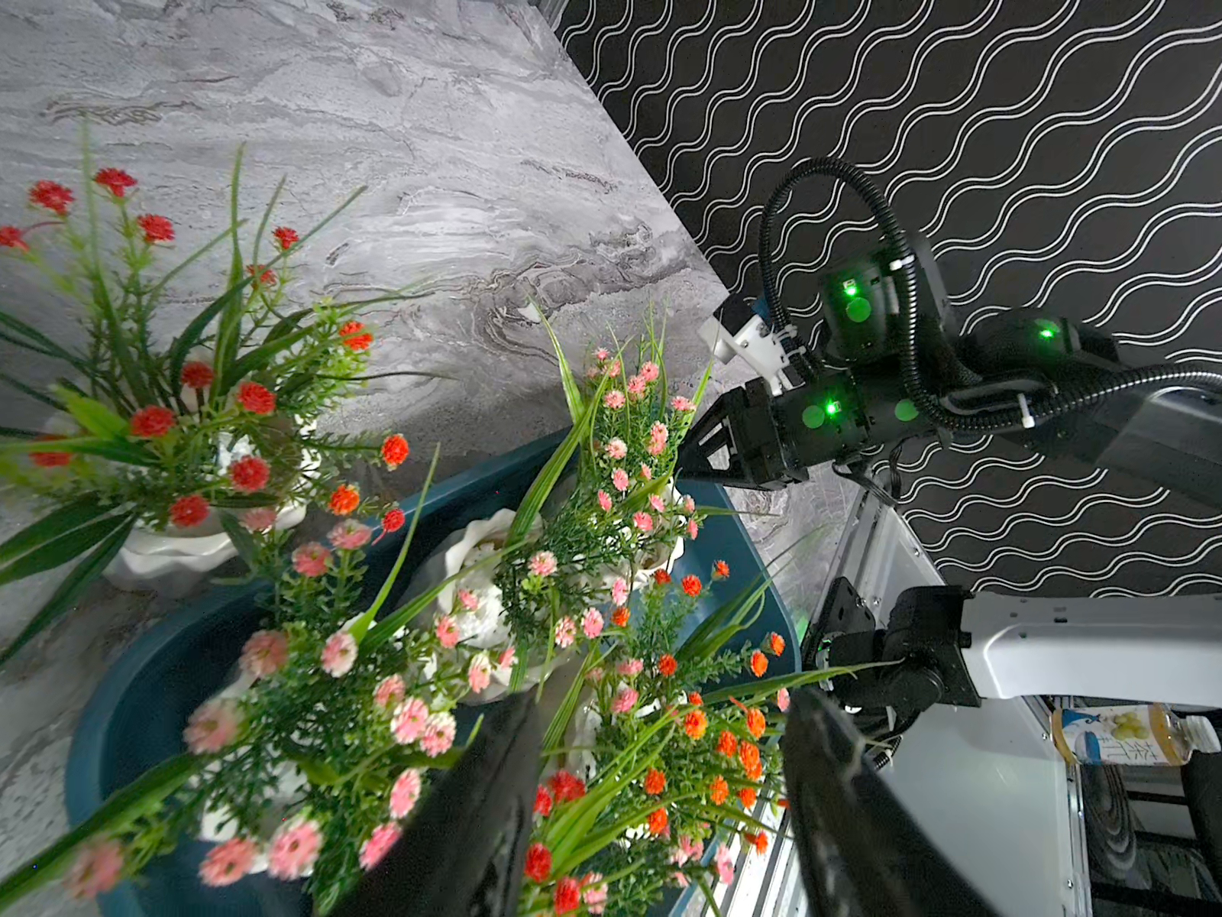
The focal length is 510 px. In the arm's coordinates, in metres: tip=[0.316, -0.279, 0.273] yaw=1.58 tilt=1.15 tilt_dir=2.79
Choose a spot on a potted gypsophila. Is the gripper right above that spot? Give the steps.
Potted gypsophila: pixel (175, 434)
Going straight down, the gripper lands at: (363, 757)
Error right in the image ≈ -0.102 m
Error up in the image ≈ 0.076 m
Image right, in the arm's axes = (cos(yaw), sin(yaw)) = (cos(1.58), sin(1.58)) = (-0.009, 1.000)
Image up, in the arm's axes = (-sin(yaw), cos(yaw)) = (-1.000, -0.009)
Move = error right × image right + error up × image up = -0.102 × (-0.009, 1.000) + 0.076 × (-1.000, -0.009) = (-0.075, -0.103) m
New position = tip + move = (0.316, -0.279) + (-0.075, -0.103) = (0.241, -0.382) m
Length of the move = √((-0.075)² + (-0.103)²) = 0.127 m
Lined up (within 0.02 m)? 0.127 ≥ 0.02, so no
